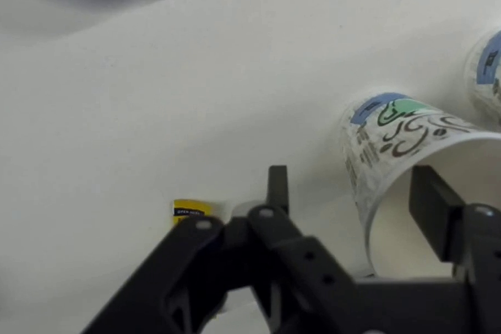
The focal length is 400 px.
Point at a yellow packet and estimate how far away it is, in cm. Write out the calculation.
Location: (181, 205)
Edge pixels: (173, 212), (207, 203)
Size in the image = sqrt((207 - 173)^2 + (212 - 203)^2) = 35 px
Real size ≈ 2.4 cm
Distance from the camera = focal length * real size / size in the image = 400 * 2.4 / 35 = 27.4 cm
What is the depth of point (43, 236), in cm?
28.3
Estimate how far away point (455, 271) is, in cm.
12.6
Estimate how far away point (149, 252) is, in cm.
29.7
